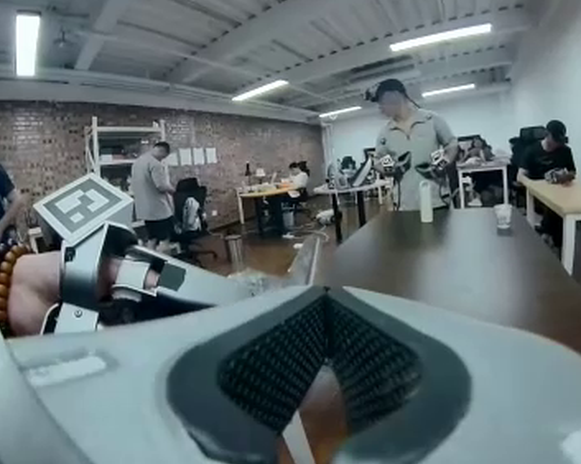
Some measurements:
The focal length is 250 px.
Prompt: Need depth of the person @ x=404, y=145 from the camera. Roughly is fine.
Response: 1.4 meters

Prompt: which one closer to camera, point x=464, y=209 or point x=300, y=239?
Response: point x=464, y=209

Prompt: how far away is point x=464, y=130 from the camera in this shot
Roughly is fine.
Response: 4.5 meters

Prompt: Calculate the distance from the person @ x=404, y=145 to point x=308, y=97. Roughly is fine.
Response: 4.3 meters

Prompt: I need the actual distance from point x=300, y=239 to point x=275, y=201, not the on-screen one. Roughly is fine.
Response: 1.1 meters

